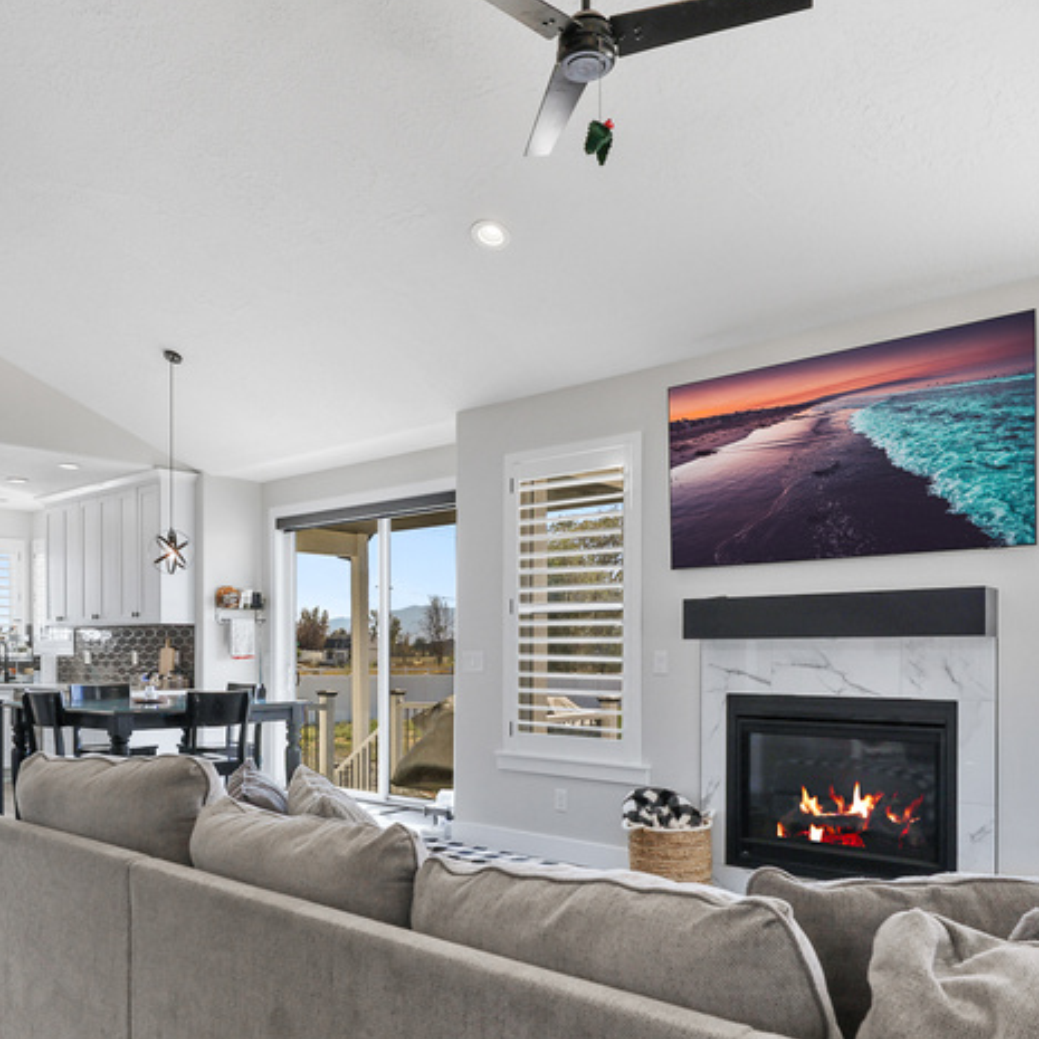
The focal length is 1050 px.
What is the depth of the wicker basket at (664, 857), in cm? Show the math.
Edges: (628, 853), (711, 853)
Actual span ≈ 35.3 cm
Span in pixels = 711 - 628 = 83 px
Distance from the camera = focal length · actual span / span in pixels = 1050 · 35.3 / 83 = 446.6 cm
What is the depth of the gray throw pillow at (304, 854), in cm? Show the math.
Edges: (191, 829), (414, 879)
Actual span ≈ 36.0 cm
Span in pixels = √((414 - 191)² + (879 - 829)²) = 229 px
Distance from the camera = focal length · actual span / span in pixels = 1050 · 36.0 / 229 = 165.1 cm
